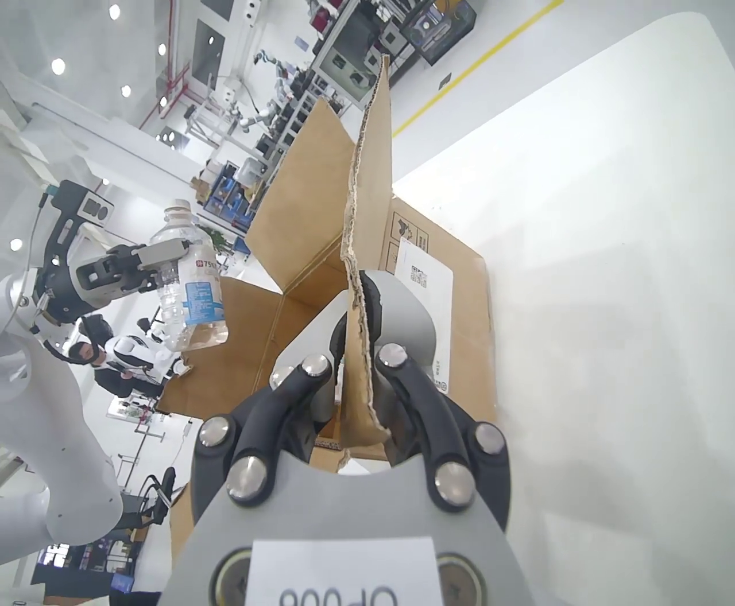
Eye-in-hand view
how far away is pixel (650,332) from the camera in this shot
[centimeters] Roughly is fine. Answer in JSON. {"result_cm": 18}
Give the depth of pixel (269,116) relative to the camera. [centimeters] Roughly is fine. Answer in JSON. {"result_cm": 411}
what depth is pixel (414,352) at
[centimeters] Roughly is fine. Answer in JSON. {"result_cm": 9}
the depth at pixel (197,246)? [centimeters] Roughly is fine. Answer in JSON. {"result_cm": 32}
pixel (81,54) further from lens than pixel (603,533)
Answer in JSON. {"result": true}
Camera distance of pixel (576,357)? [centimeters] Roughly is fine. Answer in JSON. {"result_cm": 22}
